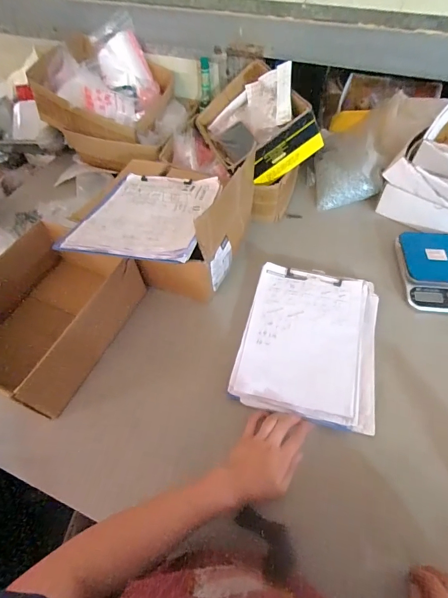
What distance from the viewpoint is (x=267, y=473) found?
1.599 feet

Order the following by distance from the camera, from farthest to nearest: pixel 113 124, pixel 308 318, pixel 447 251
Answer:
pixel 113 124 > pixel 447 251 > pixel 308 318

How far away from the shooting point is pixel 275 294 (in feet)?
2.293

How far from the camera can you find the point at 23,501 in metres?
0.562

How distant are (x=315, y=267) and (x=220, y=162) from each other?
1.087 ft

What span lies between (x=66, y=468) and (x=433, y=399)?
645mm

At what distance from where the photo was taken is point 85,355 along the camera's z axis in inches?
24.12

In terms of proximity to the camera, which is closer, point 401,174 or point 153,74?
point 401,174

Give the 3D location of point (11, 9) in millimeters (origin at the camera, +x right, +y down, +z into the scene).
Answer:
(-644, -878, 1011)

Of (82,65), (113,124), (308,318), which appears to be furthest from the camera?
(82,65)

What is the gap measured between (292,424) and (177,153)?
2.270ft

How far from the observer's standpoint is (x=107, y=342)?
65.8cm

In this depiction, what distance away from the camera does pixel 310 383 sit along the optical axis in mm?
586

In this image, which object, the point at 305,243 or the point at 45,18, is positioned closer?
the point at 305,243

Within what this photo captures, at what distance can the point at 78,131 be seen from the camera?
947 millimetres

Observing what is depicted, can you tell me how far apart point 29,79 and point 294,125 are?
698 mm

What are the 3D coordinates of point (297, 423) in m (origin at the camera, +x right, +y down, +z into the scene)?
(0.120, 0.203, 0.545)

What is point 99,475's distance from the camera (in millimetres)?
555

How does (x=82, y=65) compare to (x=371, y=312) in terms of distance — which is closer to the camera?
(x=371, y=312)

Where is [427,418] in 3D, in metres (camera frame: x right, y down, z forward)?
(0.351, 0.206, 0.573)

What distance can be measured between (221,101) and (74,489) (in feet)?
3.175

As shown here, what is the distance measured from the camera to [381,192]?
81.7 cm

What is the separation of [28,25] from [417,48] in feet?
3.647
